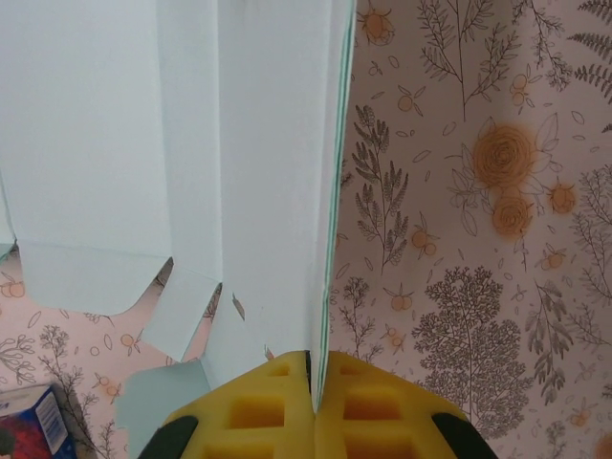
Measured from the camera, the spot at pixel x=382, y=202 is 10 inches away.
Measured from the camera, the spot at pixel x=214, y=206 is 7 inches away.
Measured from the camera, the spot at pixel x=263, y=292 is 5 inches away.
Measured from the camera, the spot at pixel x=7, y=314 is 9 inches away.
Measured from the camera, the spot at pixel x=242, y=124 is 6 inches away.
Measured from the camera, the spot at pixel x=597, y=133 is 10 inches away.
